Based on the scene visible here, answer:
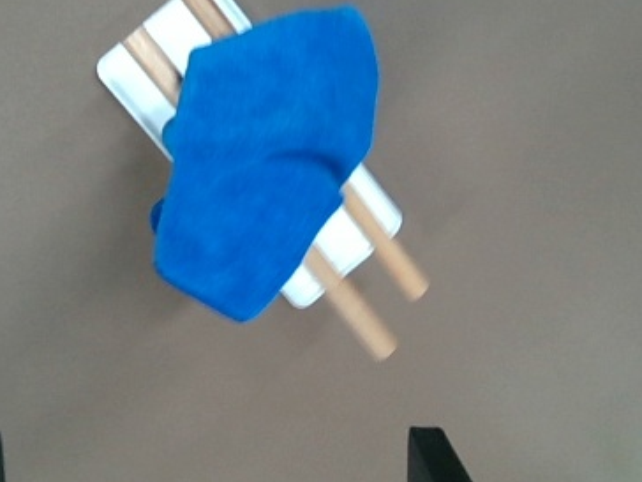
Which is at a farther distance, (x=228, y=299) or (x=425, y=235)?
(x=425, y=235)

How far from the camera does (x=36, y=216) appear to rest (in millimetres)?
472

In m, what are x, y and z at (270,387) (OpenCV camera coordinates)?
(-0.041, 0.116, 0.556)

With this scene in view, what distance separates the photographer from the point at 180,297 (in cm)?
51.7

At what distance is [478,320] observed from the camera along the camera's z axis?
23.20 inches

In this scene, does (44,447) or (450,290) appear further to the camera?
(450,290)

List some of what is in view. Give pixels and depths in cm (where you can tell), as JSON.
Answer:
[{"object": "rack", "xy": [133, 71]}, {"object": "towel", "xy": [265, 166], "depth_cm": 33.2}]

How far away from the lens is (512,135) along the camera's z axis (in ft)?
1.814

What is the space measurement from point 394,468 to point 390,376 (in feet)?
0.280

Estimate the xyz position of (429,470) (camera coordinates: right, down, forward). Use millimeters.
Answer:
(20, 43, 136)

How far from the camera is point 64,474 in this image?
0.529m

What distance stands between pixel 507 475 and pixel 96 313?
38.8 centimetres

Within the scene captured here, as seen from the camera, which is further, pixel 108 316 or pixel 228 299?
pixel 108 316

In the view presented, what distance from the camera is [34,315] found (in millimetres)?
490

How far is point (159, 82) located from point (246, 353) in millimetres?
263

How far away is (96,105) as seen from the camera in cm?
46.2

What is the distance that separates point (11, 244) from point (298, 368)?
0.791 ft

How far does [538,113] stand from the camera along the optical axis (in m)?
0.554
